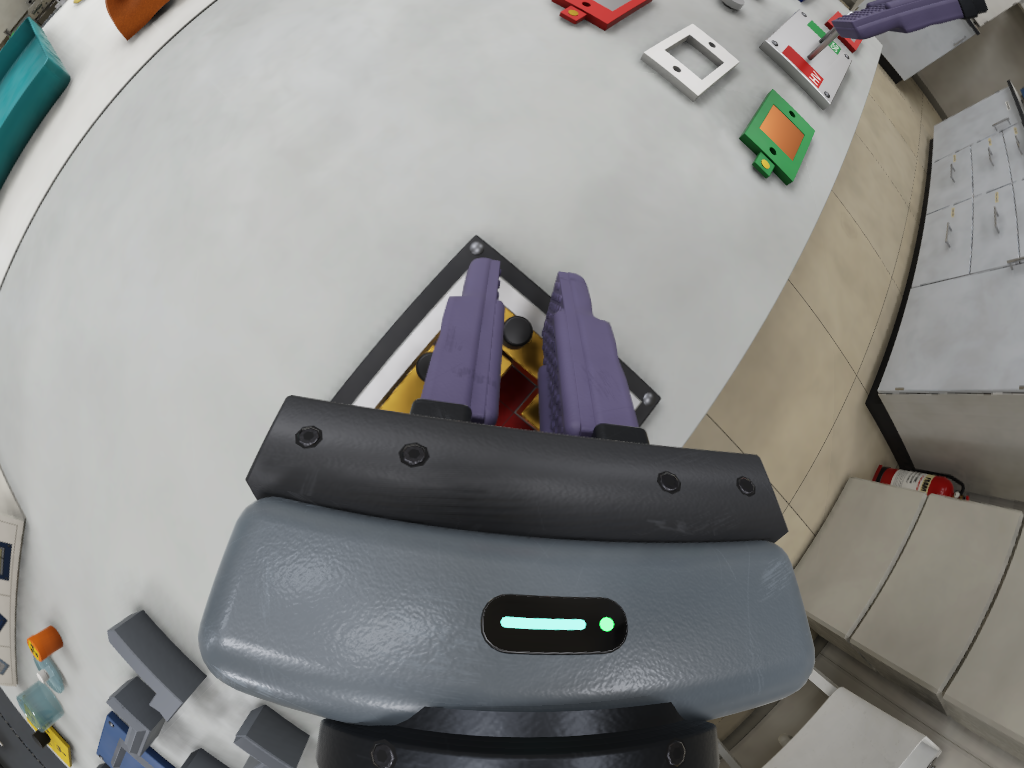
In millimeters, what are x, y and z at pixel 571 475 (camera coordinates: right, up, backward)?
(10, -15, -64)

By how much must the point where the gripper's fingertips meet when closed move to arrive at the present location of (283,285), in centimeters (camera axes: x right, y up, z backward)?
(-13.8, 2.6, -6.1)

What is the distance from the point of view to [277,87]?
210mm

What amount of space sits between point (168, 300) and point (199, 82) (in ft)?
0.641

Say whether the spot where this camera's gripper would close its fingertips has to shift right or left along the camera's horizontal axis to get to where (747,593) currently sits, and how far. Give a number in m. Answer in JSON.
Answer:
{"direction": "right", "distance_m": 0.033}

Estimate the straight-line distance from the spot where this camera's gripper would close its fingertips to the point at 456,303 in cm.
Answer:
4.3

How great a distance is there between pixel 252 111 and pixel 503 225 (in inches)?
8.31

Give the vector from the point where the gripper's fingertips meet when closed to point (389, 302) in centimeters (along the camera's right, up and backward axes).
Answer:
(-7.2, 1.3, -6.8)

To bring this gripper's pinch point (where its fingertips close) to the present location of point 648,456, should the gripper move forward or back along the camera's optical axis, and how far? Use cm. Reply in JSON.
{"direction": "back", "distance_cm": 8.0}

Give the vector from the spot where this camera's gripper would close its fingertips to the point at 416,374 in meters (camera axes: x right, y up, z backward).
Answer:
(-0.049, -0.028, -0.041)

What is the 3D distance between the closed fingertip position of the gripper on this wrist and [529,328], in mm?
30

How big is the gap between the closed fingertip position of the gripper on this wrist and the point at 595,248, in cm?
10.4

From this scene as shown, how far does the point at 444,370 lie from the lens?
92 mm

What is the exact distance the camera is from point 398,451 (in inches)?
2.44

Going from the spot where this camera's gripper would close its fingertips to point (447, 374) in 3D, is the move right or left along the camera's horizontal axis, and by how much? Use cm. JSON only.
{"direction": "left", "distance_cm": 1.8}

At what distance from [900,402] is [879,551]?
1.844 ft

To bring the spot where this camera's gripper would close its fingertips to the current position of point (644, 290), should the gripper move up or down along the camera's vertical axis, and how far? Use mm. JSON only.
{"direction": "up", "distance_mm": 24}

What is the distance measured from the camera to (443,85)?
0.222 metres

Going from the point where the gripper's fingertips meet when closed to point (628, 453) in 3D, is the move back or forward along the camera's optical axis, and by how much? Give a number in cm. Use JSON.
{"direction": "back", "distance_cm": 8.0}

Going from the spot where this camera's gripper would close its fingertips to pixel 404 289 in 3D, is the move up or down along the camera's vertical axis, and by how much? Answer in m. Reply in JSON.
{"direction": "up", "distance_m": 0.021}
